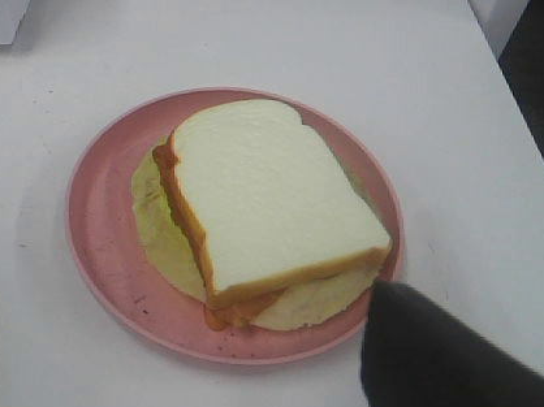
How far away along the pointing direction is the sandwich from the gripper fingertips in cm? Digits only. 22.9
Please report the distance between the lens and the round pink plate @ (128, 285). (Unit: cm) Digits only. 39.2
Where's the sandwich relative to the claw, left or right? right
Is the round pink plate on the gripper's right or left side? left
